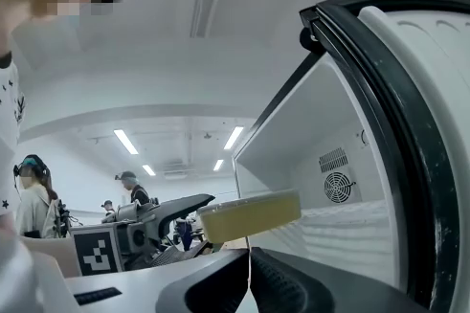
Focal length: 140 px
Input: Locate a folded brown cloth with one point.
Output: No folded brown cloth in view.
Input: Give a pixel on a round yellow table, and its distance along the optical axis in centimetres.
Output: Round yellow table not found.
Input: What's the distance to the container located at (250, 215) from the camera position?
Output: ~17.8 cm.
